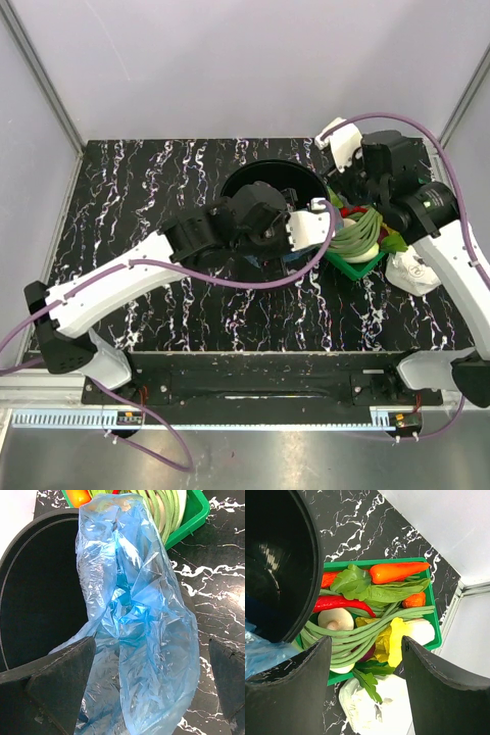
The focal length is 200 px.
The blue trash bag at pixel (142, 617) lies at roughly 17.0 cm from the camera.
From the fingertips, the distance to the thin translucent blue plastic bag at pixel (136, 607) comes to 3.3 cm.
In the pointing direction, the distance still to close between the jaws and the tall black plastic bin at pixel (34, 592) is 12.3 cm.
